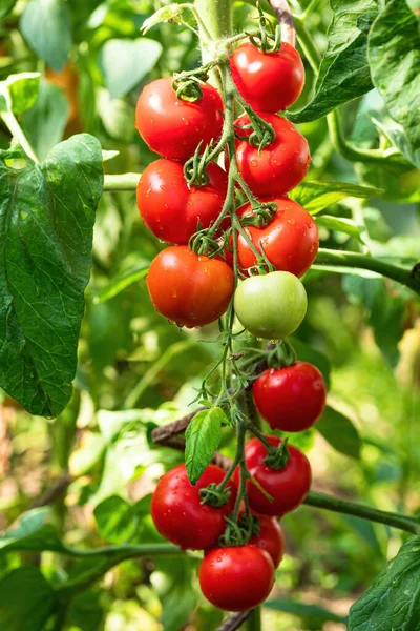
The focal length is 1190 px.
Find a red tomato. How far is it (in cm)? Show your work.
Location: (179, 200)
Edge pixels: (138, 203), (225, 196)
Apparent size = sqrt((225 - 138)^2 + (203 - 196)^2) = 87 px
Physical size ≈ 5.2 cm
Distance = focal length * physical size / apparent size = 1190 * 5.2 / 87 = 71.1 cm
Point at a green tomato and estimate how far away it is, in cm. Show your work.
Location: (271, 304)
Edge pixels: (235, 310), (307, 299)
Apparent size = sqrt((307 - 235)^2 + (310 - 299)^2) = 73 px
Physical size ≈ 4.0 cm
Distance = focal length * physical size / apparent size = 1190 * 4.0 / 73 = 65.2 cm
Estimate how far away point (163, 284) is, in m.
0.69
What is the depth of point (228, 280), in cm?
68.3
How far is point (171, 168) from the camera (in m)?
0.71
